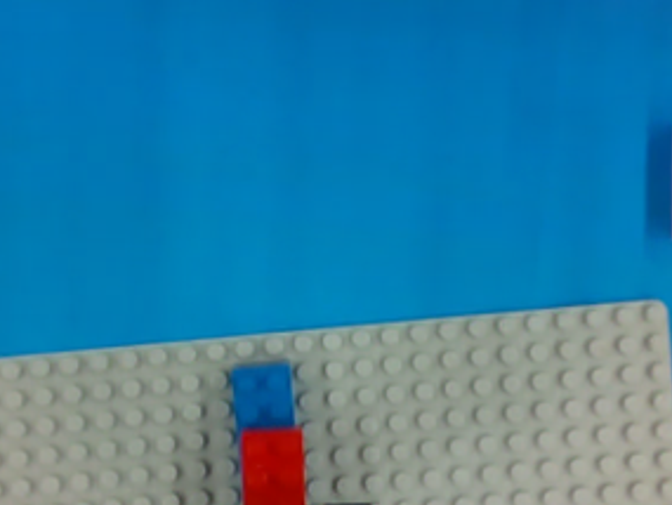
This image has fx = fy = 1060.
What depth does the camera see pixel (x=446, y=241) at? Round it. 29cm.
What depth does the camera see pixel (x=328, y=29) at? Round it. 29cm.
What depth does the camera see pixel (x=394, y=374) at? Round it. 29cm.
What depth does the camera see pixel (x=8, y=404) at? Round it. 29cm.
